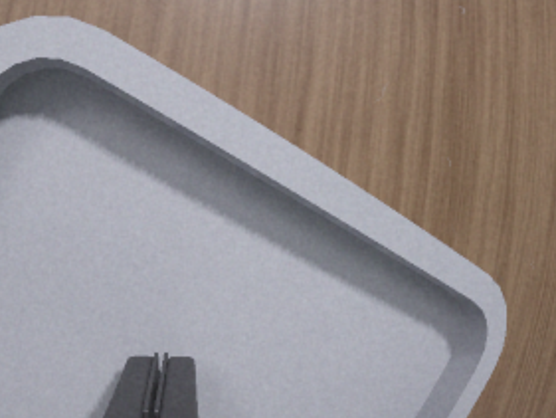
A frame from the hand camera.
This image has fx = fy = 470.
Operator: Say which is nearer to the lens: pixel <507, 373> or the tray at <161, 254>.
Robot: tray at <161, 254>
Operator: Any idea how far pixel <507, 373> is from the tray at <161, 254> (cm)? Leave out the unit.
Robot: 11.6
Operator: Work out how far pixel <442, 264> is from the camera's viewpoint. Report lengths in cm. Leave out the unit.
Robot: 10.0
Operator: Please report the distance between the lens and pixel <357, 365>. Report lengths in cm. Leave out the unit.
Robot: 10.7
Operator: What's the depth to pixel <153, 137> (cm)? Leave out the unit.
Robot: 8.5
